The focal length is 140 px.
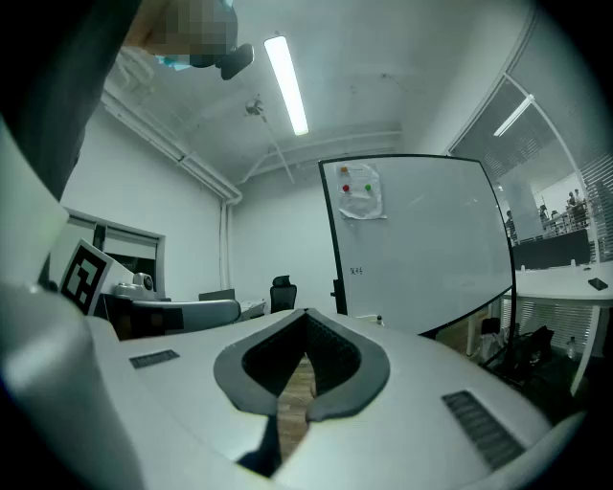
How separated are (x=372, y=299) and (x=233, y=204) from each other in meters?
3.089

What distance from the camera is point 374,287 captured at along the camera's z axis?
0.544 m

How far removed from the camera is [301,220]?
8.709ft

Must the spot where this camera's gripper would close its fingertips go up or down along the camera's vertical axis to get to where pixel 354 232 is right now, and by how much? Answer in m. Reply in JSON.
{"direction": "up", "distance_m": 0.095}

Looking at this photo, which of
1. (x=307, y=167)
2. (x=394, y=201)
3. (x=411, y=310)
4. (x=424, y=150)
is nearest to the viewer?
(x=411, y=310)

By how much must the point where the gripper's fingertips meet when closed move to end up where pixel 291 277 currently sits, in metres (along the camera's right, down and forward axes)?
(-0.256, 0.562, 2.395)

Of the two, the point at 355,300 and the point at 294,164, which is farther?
the point at 294,164

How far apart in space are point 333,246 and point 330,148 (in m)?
2.751

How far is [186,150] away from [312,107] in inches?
78.20

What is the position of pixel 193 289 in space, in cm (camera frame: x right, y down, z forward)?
(-174.4, 73.5, 186.1)

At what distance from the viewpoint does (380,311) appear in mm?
524

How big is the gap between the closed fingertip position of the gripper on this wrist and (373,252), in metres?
0.541

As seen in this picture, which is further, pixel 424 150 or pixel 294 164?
pixel 294 164

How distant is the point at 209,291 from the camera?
214.0cm

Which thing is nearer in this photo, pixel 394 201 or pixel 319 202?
pixel 394 201

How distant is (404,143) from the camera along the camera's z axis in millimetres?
2181

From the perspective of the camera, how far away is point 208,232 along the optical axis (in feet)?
7.659

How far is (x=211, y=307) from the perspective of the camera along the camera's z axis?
0.369ft

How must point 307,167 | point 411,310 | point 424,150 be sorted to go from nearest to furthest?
point 411,310, point 424,150, point 307,167

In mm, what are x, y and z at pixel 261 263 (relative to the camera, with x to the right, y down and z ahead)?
(-850, 401, 2619)

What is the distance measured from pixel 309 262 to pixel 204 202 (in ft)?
7.267

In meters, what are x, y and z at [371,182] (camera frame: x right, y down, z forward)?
(0.301, -0.280, 0.619)

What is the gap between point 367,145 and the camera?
8.280 feet

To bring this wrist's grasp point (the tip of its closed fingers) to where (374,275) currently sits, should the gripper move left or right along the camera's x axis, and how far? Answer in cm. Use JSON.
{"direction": "right", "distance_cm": 28.1}

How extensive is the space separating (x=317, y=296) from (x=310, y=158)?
8.658 ft

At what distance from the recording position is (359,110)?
1898 mm

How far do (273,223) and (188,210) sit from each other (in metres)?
1.510
